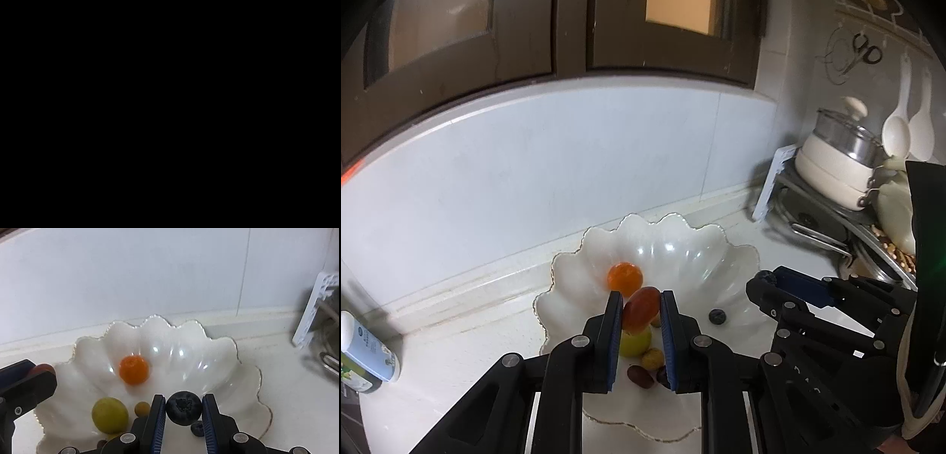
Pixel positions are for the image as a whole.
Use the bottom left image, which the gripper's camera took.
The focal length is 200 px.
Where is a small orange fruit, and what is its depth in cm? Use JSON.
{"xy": [134, 370], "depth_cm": 28.4}
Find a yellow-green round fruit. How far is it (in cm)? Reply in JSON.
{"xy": [110, 414], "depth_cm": 21.9}
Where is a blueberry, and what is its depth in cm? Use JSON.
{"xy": [184, 407], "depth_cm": 11.6}
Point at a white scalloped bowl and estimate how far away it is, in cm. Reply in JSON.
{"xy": [213, 357], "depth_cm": 28.8}
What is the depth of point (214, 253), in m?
0.270
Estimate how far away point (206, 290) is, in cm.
31.3
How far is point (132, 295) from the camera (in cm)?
29.4
